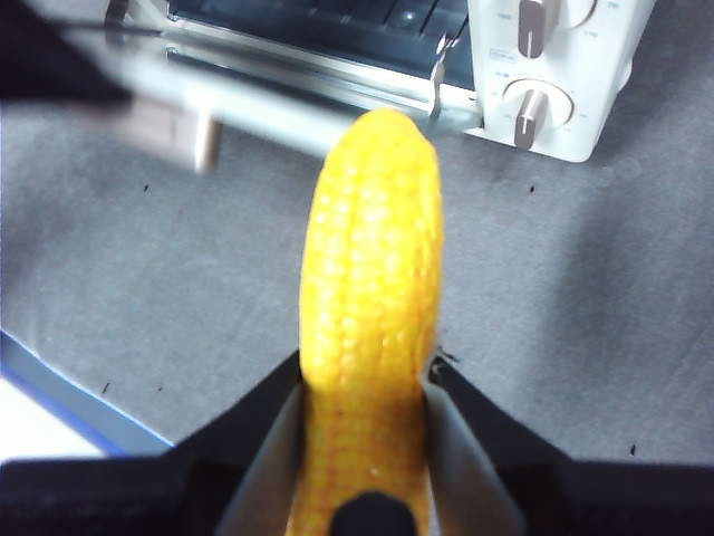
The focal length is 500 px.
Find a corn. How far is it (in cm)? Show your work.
Pixel: (370, 285)
Edge pixels: (300, 320), (434, 327)
Size in pixels = sqrt((434 - 300)^2 + (327 - 320)^2) = 134 px
Real size ≈ 3.0 cm
Distance = focal length * real size / size in pixels = 500 * 3.0 / 134 = 11.2 cm
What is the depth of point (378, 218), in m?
0.106
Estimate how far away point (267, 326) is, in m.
0.354
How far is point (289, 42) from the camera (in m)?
0.334
